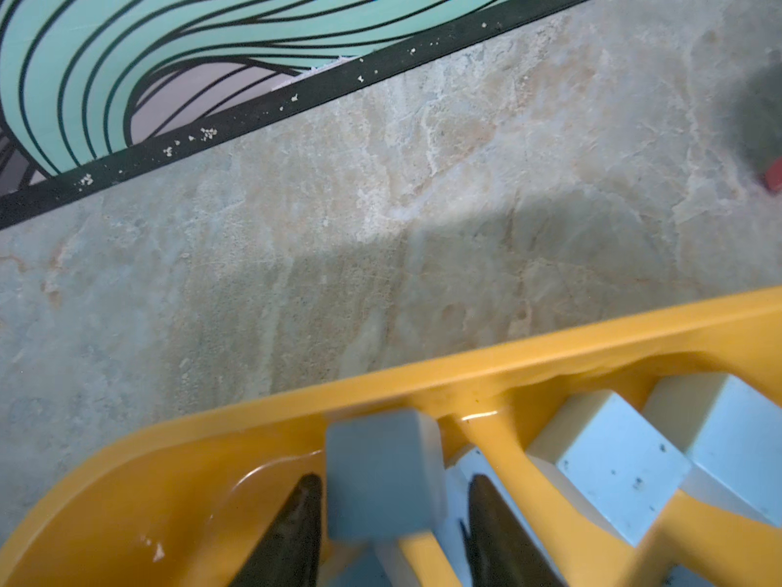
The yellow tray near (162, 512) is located 3.0 inches from the end effector's fingertips.
